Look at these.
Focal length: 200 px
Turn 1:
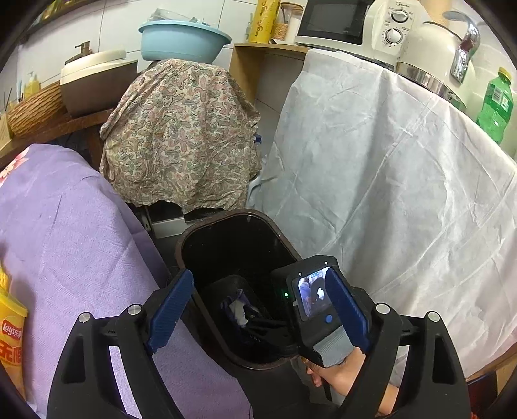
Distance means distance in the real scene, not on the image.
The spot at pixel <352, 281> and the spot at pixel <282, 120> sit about 0.434 m from each other.
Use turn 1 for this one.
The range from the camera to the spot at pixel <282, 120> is 0.484 m.
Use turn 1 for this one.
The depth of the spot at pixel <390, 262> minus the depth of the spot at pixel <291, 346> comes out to 0.085 m.
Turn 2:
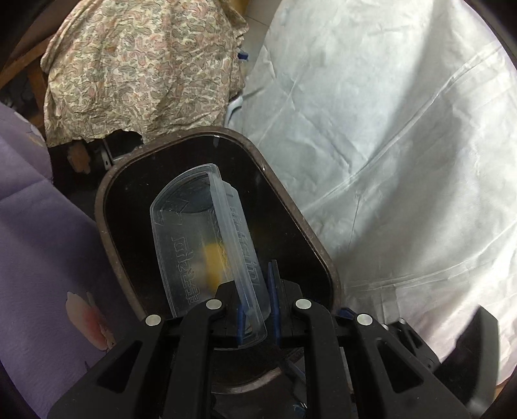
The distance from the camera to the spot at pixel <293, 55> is 0.226 m.
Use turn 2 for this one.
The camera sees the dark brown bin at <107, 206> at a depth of 0.176 m.
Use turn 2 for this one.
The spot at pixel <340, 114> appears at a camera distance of 0.223 m.
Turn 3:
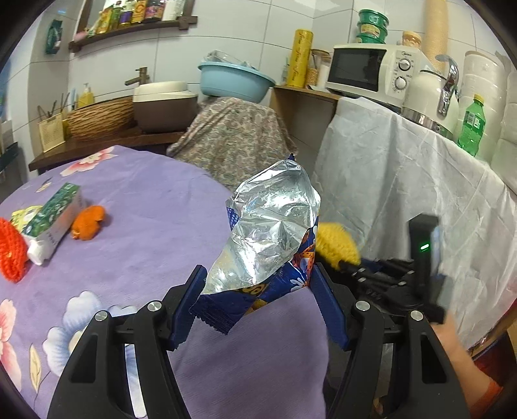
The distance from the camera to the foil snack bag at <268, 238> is 0.108 m.
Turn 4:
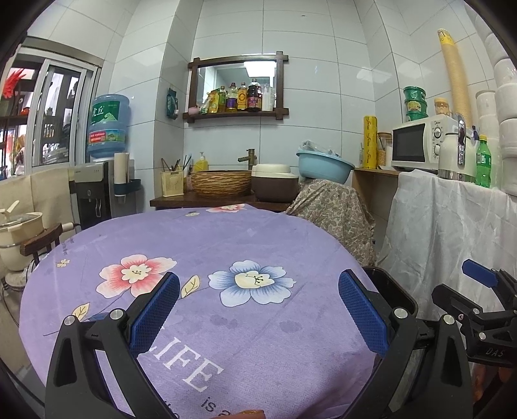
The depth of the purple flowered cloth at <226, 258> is 0.388 m.
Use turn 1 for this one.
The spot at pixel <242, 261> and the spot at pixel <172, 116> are 0.488 m apart.
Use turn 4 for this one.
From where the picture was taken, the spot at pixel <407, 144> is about 0.756 m away.
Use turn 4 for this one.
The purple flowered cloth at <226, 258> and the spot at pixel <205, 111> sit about 1.222 m from each other.
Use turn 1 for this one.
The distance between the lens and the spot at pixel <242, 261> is 0.571 m.
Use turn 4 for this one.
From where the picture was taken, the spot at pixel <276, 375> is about 0.147 m away.
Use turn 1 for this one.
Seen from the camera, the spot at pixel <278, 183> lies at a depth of 0.529 m.
